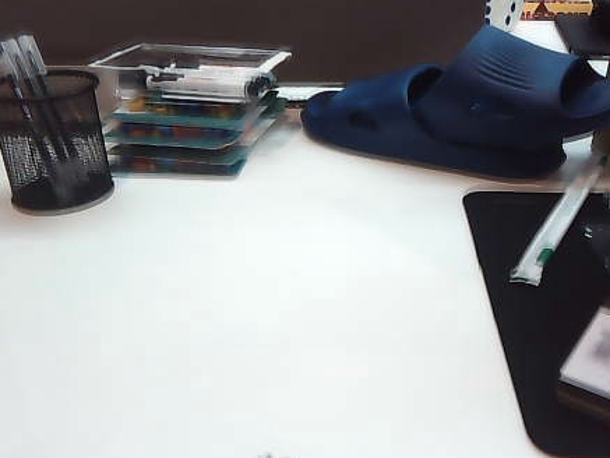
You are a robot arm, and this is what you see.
<question>Camera distance of the spot at (164, 180)?</question>
<answer>approximately 58.5 cm</answer>
<question>Measure the straight-line distance from the spot at (567, 173) to the spot at (461, 333).</question>
<answer>approximately 26.3 cm</answer>
<question>farther from camera: the spot at (175, 384) or the spot at (204, 87)?</question>
<answer>the spot at (204, 87)</answer>
